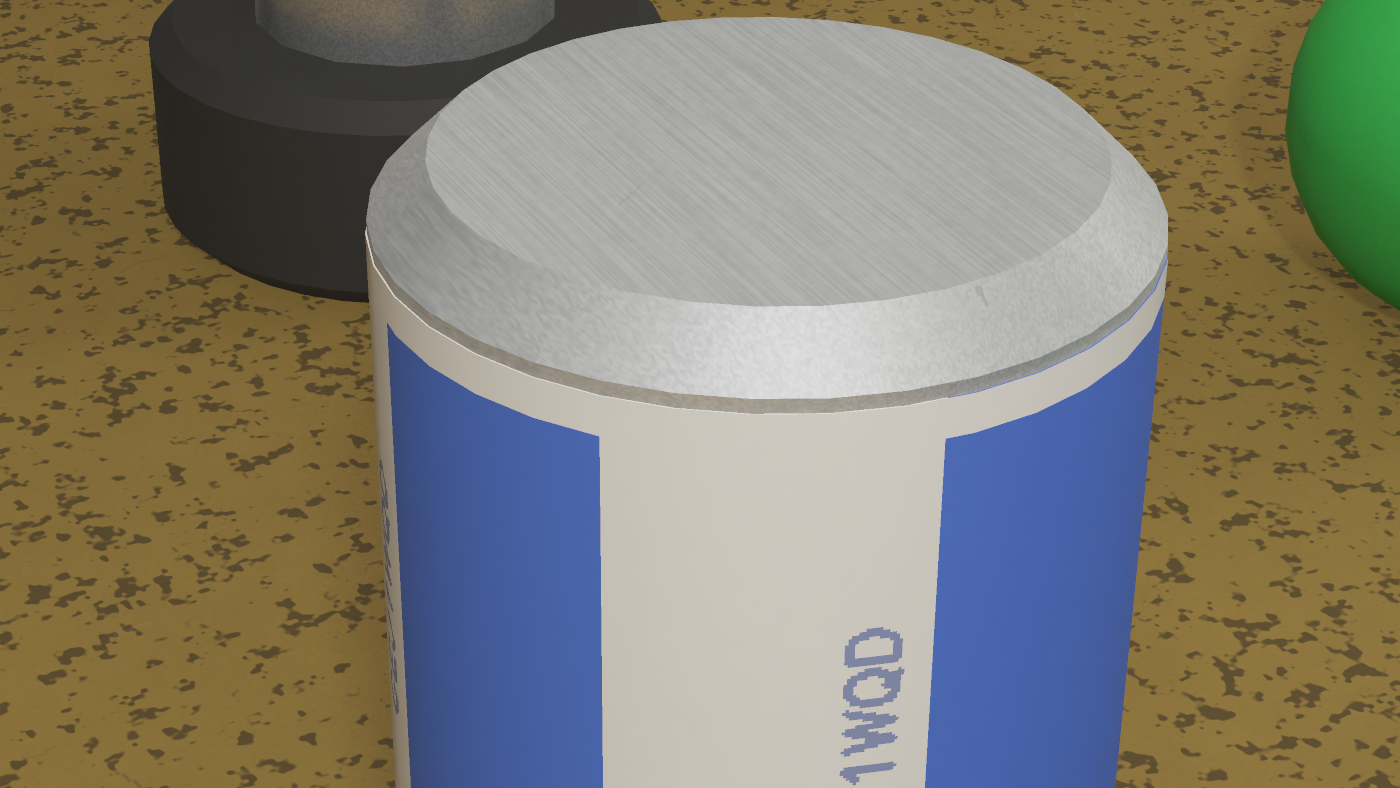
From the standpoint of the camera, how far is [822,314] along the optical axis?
0.169 m

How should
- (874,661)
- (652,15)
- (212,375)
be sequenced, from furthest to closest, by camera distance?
(652,15), (212,375), (874,661)

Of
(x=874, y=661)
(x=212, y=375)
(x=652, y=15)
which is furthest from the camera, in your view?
(x=652, y=15)

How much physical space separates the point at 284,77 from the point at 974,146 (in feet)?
0.891

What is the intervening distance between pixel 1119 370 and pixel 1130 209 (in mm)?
11

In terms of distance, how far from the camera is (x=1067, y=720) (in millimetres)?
191

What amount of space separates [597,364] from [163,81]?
11.85 inches

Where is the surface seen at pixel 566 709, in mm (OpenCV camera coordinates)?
(-9, 20, 183)

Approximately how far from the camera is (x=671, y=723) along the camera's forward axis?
0.180 m

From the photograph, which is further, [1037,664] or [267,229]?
[267,229]

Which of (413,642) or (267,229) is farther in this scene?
(267,229)

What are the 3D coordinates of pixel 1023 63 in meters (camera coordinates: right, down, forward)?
(0.061, -0.062, 0.542)

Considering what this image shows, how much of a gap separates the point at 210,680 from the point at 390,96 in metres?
0.111

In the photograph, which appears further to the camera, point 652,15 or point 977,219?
point 652,15

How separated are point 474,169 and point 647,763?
4.0 centimetres

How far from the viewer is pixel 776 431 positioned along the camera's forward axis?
0.169 metres

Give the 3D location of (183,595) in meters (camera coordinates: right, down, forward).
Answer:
(-0.069, 0.027, 0.383)

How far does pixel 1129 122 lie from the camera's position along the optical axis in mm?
519

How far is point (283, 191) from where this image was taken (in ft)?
1.460

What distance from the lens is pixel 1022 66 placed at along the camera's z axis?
0.541m

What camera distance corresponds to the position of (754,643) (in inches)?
6.94

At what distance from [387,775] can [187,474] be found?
0.078m

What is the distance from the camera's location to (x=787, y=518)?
172 mm
